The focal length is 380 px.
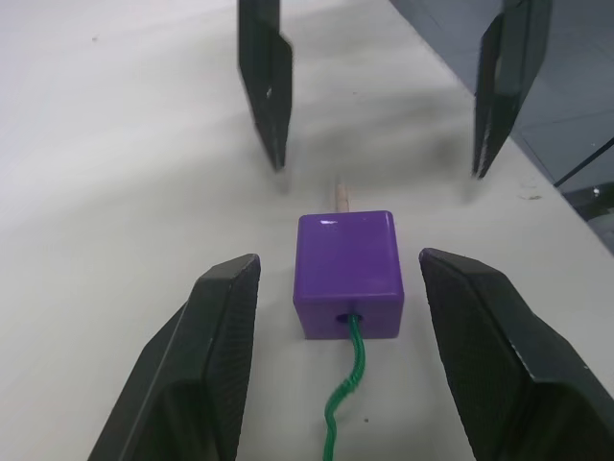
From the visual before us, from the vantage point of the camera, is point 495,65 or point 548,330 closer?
point 548,330

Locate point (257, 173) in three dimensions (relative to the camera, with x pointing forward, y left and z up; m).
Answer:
(0.163, 0.022, 0.025)

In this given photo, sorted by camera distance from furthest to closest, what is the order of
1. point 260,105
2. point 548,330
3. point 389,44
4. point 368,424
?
point 389,44
point 260,105
point 368,424
point 548,330

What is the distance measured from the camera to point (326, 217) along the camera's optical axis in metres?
0.112

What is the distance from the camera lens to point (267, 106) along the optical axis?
133mm

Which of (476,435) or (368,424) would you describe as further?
(368,424)

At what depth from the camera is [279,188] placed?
0.511ft

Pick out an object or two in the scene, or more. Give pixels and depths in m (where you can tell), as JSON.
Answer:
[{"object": "purple block", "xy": [348, 265], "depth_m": 0.101}, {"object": "green lace", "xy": [359, 362]}]

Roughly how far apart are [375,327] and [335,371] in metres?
0.017

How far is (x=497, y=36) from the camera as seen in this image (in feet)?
0.388

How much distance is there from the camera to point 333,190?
5.95 inches

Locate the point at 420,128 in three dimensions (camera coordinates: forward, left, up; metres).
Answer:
(0.168, -0.050, 0.046)

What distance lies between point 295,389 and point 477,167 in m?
0.096

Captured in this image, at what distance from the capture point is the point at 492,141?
0.123 meters

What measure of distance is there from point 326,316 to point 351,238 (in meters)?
0.022

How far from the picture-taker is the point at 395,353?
0.355 ft

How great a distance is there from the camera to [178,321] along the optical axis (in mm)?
67

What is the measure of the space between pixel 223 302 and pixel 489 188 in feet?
0.383
